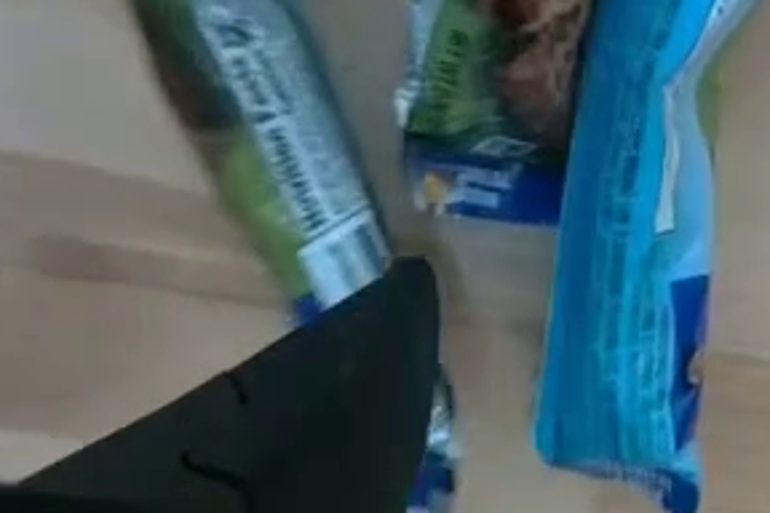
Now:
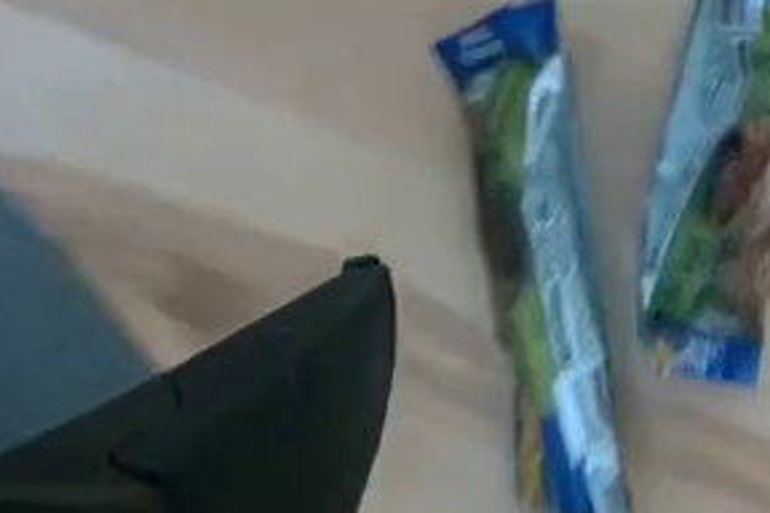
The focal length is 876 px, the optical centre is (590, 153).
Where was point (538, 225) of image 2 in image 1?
[231, 51]
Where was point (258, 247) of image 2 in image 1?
out of view
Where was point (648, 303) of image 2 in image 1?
[405, 123]
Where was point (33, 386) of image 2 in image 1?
out of view
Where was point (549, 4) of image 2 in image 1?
out of view
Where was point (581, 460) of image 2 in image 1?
hidden
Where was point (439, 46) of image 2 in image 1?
out of view
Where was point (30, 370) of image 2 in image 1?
out of view
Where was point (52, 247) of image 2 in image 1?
out of view
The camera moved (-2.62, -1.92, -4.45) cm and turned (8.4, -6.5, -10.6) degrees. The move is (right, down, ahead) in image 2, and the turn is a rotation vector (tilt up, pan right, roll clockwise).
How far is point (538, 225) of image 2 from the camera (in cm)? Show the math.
Match in image 1: (231, 51)
Lens distortion: small
Without the rotation = (231, 51) rotated by (-8.4, 6.5, 10.6) degrees = (357, 128)
Disparity in x = 357 - 538 = -181 px
Pixels from centre = 357 - 590 = -233 px
Depth = (focal length × move right - pixels from centre × move ahead) / disparity = (876 × (-2.62) - (-233) × (-4.45)) / (-181) = (-2295.12 - 1036.85) / (-181) = -3331.97 / (-181) = 18.4 cm
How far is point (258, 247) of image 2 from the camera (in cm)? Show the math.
Match in image 1: out of view, so can't triangulate
Estimated depth ≈ 22.1 cm
